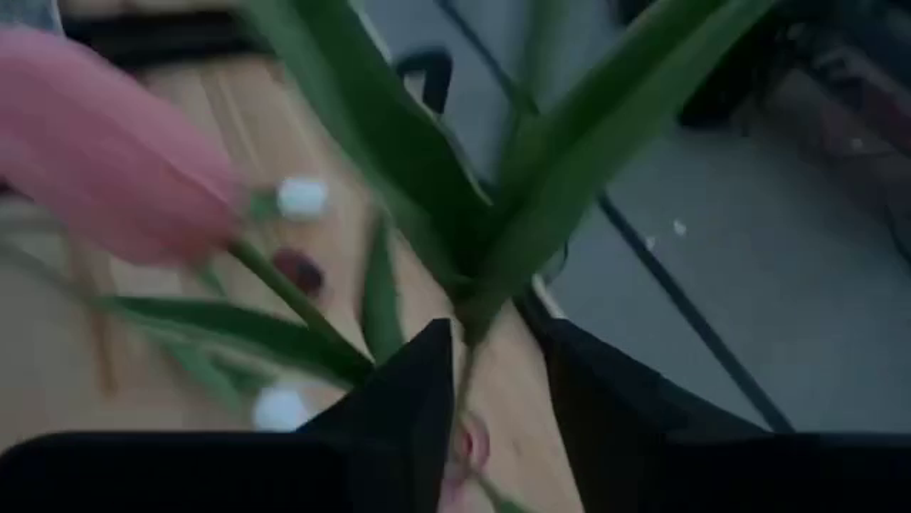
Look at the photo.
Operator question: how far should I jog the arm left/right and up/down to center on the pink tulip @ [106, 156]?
Left 3 in, up 2 in.

